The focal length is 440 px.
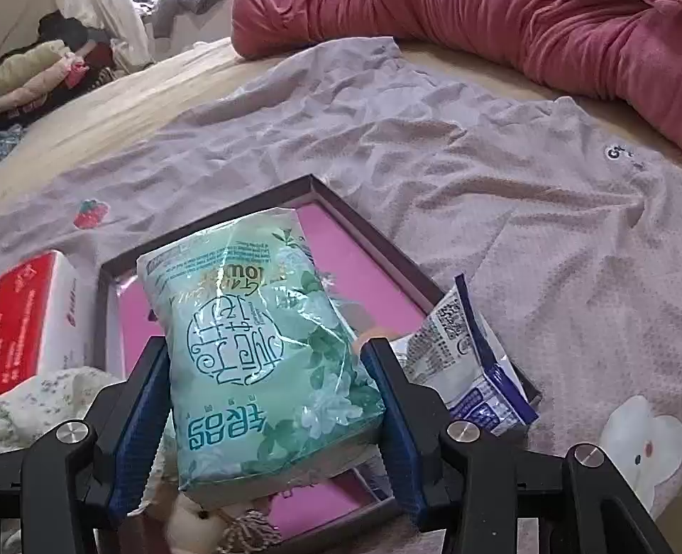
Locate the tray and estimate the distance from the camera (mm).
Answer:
(375,268), 337 mm

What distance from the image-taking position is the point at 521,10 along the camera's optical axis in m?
0.487

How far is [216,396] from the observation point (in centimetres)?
9.6

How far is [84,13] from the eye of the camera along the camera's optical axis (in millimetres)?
1986

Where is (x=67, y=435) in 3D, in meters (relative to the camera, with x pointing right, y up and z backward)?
(-0.052, -0.033, -0.070)

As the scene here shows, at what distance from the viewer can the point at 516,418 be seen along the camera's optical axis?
0.582 ft

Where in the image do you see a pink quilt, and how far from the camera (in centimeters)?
(529,10), 47.5 centimeters

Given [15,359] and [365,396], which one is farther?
[15,359]

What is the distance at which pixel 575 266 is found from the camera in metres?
0.277

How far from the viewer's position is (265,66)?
0.989 metres

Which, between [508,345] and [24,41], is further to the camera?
[24,41]

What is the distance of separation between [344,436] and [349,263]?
25.9cm

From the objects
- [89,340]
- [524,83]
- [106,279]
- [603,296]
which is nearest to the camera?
[603,296]

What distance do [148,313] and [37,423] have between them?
0.718ft

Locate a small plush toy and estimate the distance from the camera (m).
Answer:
(195,521), 0.169 m

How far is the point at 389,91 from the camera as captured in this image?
60.8cm

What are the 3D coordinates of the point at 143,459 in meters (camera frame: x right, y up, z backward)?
(-0.041, -0.041, -0.083)

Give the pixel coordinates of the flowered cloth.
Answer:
(32, 404)

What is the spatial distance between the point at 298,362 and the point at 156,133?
2.343ft

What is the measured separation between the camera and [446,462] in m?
0.079

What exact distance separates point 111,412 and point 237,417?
2.8 centimetres

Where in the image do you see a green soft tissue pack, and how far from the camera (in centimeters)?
(266, 351), 10.4 centimeters
